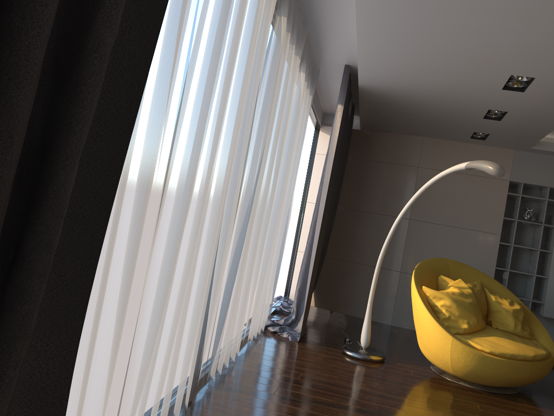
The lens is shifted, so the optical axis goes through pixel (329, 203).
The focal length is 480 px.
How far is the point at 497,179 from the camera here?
646cm

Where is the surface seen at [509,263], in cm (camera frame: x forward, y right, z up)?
(599, 227, -76)

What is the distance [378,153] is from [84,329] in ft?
17.5

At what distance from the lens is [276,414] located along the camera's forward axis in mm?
2717

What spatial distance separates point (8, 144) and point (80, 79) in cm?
19

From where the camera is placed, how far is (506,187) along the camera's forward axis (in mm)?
6063

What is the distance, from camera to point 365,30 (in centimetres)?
334

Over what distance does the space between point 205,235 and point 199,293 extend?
11.4 inches

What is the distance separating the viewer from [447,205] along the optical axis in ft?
20.2

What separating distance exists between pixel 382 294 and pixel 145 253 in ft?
15.8

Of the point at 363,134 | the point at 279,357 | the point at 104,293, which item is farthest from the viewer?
the point at 363,134

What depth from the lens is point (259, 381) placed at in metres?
3.20

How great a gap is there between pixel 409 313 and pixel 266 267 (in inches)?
108

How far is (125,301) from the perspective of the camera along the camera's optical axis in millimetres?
1555

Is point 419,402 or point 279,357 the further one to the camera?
point 279,357

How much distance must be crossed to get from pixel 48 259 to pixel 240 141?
1.84 m

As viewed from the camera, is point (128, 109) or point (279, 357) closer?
point (128, 109)

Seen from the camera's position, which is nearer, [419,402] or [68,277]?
[68,277]

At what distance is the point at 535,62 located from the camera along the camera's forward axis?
11.0ft

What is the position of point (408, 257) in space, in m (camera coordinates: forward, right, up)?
(6.18, 1.03, -0.70)

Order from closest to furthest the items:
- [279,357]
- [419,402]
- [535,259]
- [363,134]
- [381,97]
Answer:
[419,402], [279,357], [381,97], [535,259], [363,134]

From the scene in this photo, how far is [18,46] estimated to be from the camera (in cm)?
74

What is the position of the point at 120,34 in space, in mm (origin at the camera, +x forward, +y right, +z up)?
(1077, -471, 381)
